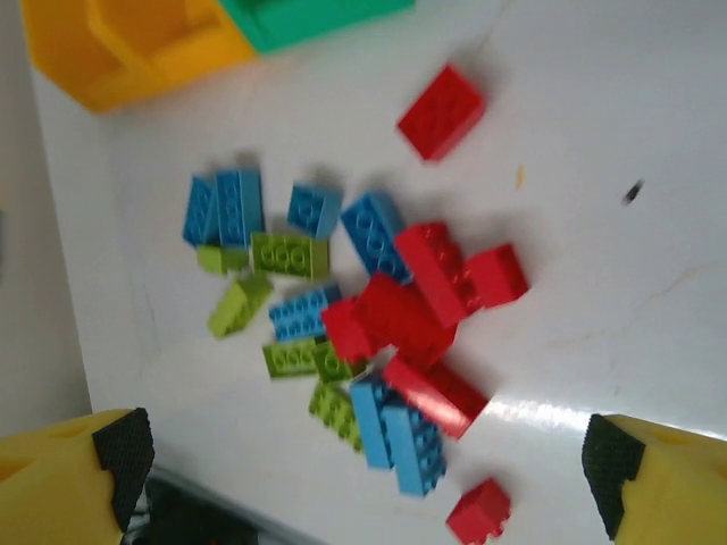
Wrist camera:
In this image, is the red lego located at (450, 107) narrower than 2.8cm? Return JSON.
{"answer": false}
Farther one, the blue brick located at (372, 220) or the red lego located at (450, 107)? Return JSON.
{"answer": "blue brick"}
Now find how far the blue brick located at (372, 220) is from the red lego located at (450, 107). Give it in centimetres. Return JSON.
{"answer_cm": 8}
